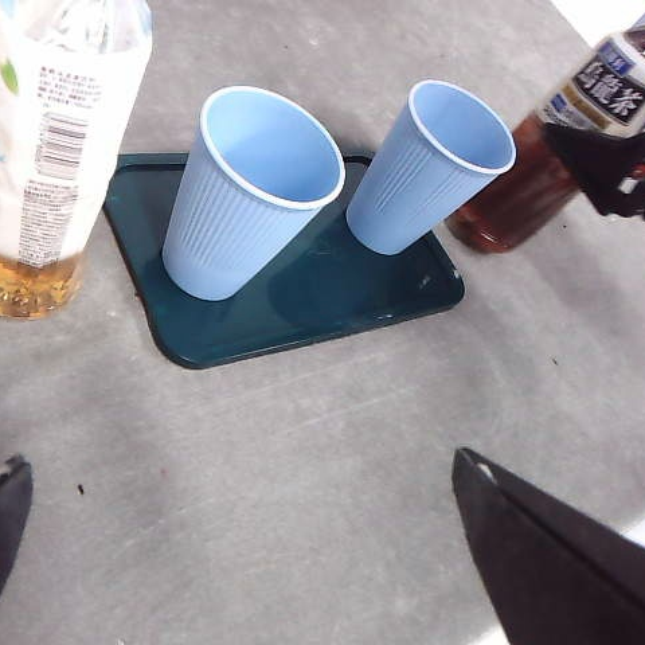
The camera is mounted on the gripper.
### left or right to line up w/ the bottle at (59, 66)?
Left, that's it.

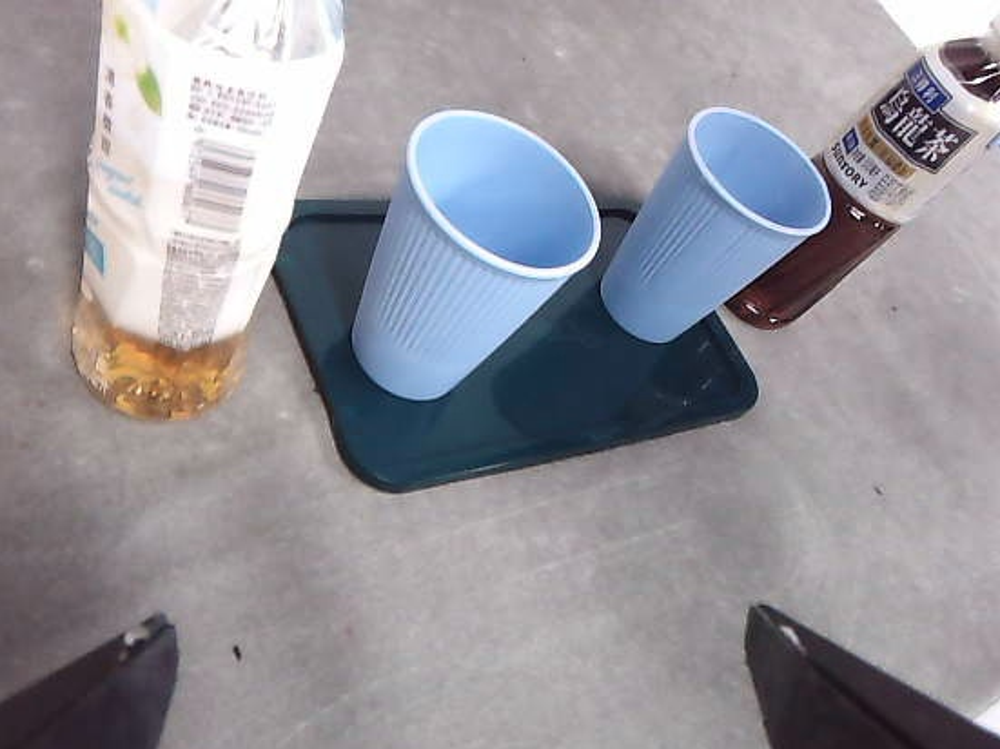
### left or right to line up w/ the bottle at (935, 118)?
Right, that's it.

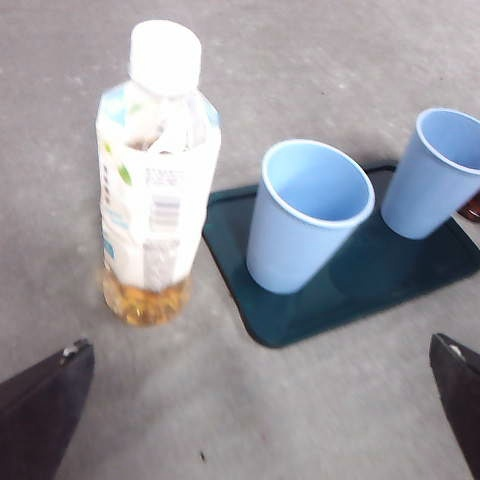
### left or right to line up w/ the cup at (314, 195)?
Right, that's it.

